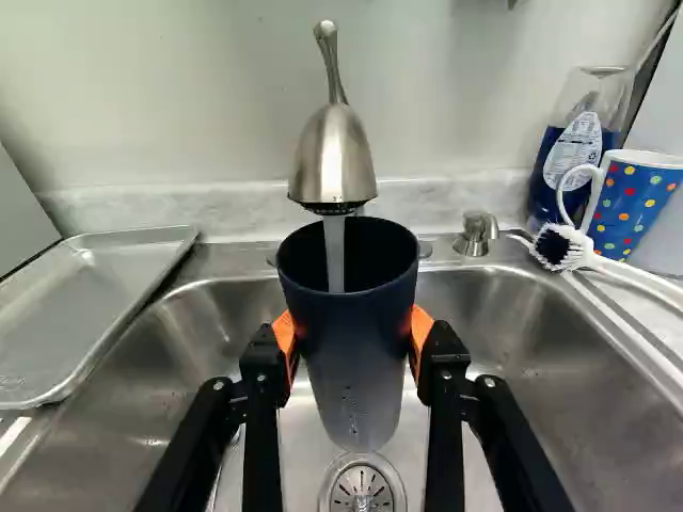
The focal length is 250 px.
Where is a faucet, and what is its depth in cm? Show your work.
Position in the image: (480, 224)
Endpoints: (471, 255), (485, 212)
Size in pixels = sqrt((485 - 471)^2 + (255 - 212)^2) = 45 px
Real size ≈ 6.5 cm
Depth = focal length * real size / size in pixels = 250 * 6.5 / 45 = 36.1 cm
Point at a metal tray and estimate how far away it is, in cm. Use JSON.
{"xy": [72, 299], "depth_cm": 34.9}
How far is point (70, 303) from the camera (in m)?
0.343
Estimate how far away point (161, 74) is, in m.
0.347
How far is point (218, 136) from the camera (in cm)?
39.3
